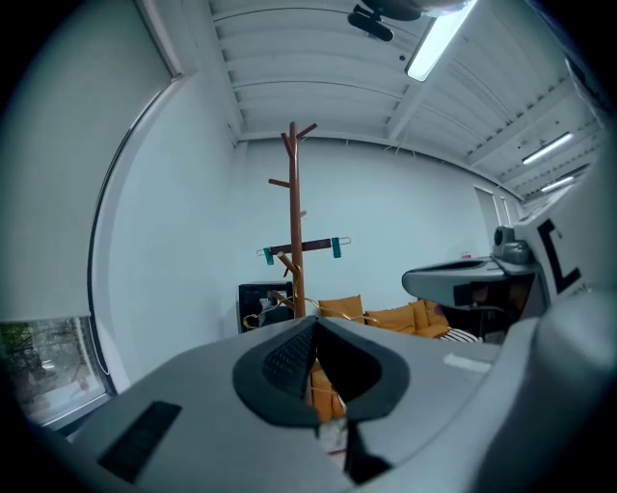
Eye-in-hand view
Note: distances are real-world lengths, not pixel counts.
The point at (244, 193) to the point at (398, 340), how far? approx. 173 cm
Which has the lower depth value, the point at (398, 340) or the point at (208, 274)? the point at (398, 340)
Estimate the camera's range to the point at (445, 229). approx. 154 cm
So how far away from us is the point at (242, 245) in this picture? approx. 137 cm
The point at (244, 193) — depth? approx. 147 cm
